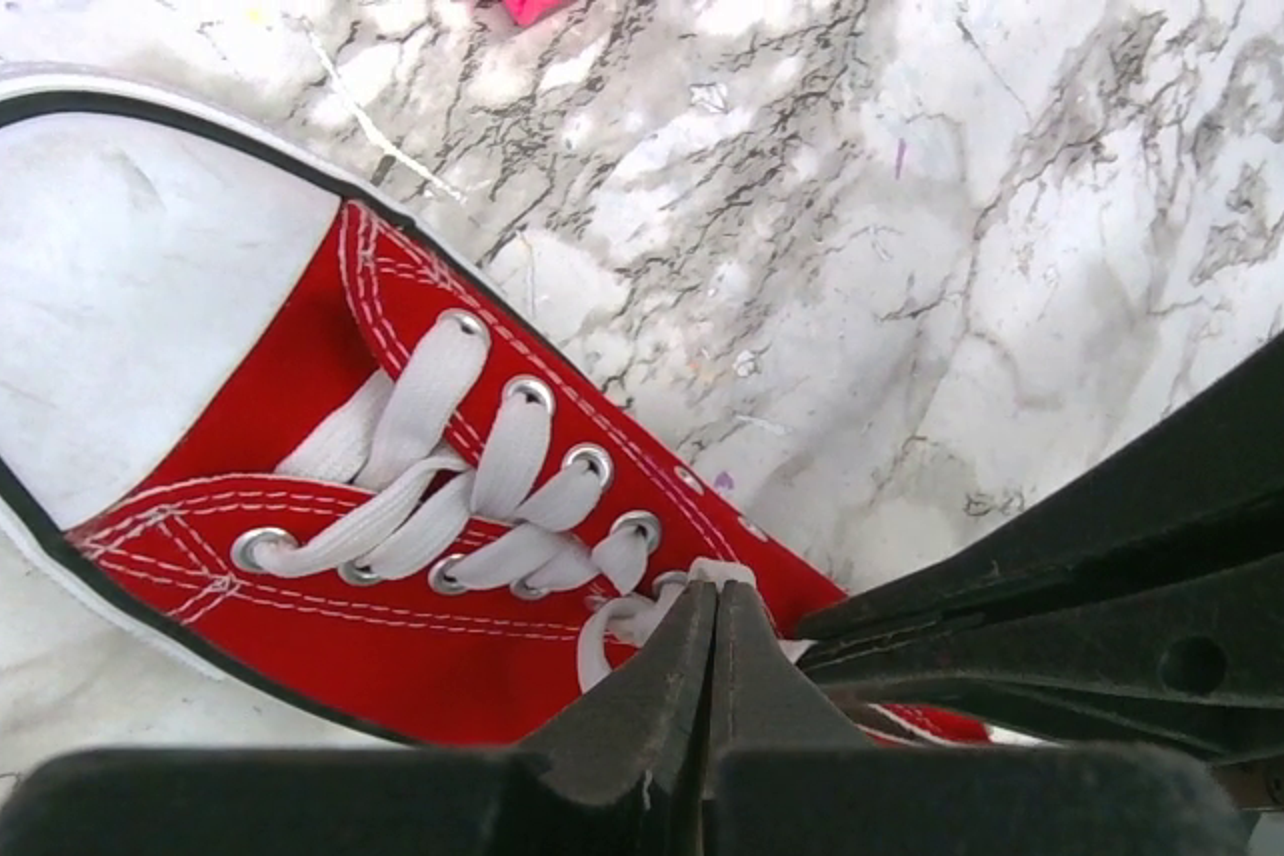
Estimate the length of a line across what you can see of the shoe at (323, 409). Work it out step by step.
Physical size ≈ 8.3 cm
Edges: (134, 630), (455, 257)
Size in the image = √((455 - 134)² + (630 - 257)²) = 492 px
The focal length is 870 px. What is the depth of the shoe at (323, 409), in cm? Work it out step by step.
Depth = focal length × physical size / size in the image = 870 × 8.3 / 492 = 14.7 cm
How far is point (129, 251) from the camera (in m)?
0.123
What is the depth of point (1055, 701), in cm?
15.3
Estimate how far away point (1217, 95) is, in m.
0.350
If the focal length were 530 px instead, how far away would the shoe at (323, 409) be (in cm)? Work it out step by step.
Depth = focal length × physical size / size in the image = 530 × 8.3 / 492 = 8.9 cm
